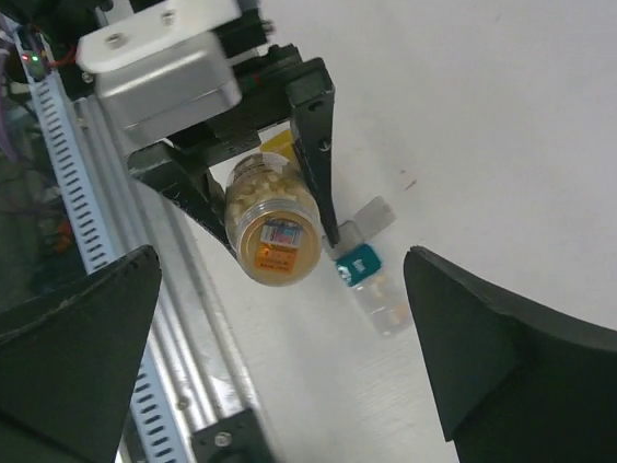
To be in line with the blue label, the fingertips should slide 7.3 centimeters to the right.
Measured along the approach axis, the fingertips are short of the blue label by 13.3 centimeters.
